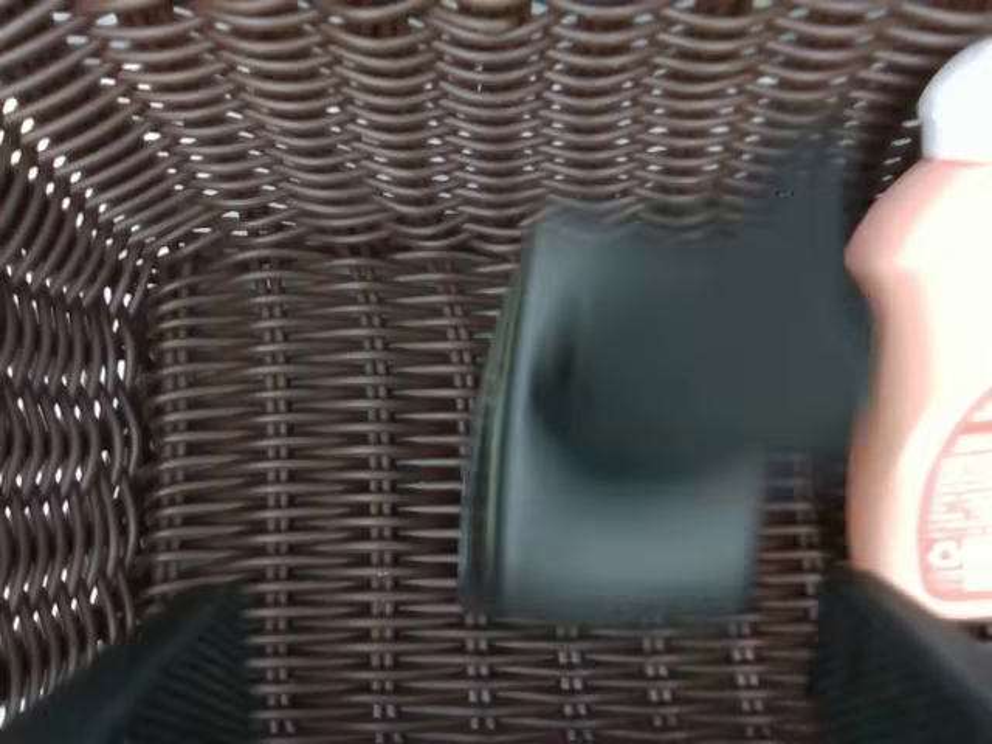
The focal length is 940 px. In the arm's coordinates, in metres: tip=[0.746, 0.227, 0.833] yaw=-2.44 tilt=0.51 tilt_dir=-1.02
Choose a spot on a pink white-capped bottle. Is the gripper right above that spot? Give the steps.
Pink white-capped bottle: pixel (923, 389)
Spot straight below the gripper: (483, 549)
Error right in the picture: about 0.075 m
Error up in the picture: about 0.032 m
Picture right, in the arm's axes = (cos(yaw), sin(yaw)) = (cos(-2.44), sin(-2.44)) = (-0.764, -0.645)
Picture up, in the arm's axes = (-sin(yaw), cos(yaw)) = (0.645, -0.764)
Move = error right * picture right + error up * picture up = 0.075 * (-0.764, -0.645) + 0.032 * (0.645, -0.764) = (-0.037, -0.073) m
Target = tip + move = (0.746, 0.227) + (-0.037, -0.073) = (0.709, 0.154) m
Length of the move = sqrt((-0.037)^2 + (-0.073)^2) = 0.082 m
Lined up (within 0.02 m)? 0.082 >= 0.02, so no
